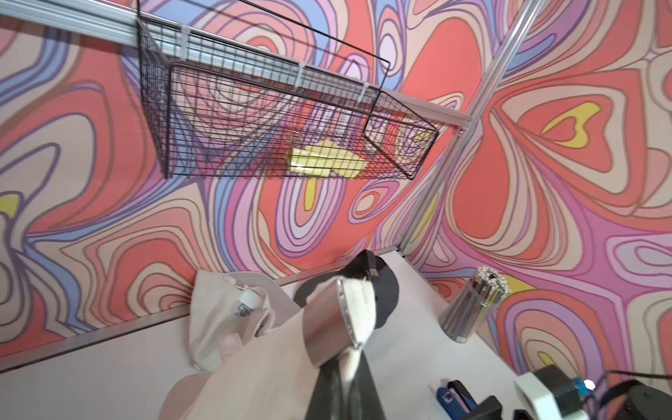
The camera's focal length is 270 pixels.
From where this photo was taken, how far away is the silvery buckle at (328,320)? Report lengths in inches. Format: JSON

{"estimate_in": 3.4}

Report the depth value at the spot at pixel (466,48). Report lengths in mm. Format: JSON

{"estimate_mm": 645}

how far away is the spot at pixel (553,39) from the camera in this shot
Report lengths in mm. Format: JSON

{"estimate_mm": 634}

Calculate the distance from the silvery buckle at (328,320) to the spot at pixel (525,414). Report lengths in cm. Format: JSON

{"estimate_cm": 38.0}

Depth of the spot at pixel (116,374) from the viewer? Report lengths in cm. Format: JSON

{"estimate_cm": 41.7}

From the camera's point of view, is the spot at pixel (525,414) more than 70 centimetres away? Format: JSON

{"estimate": false}

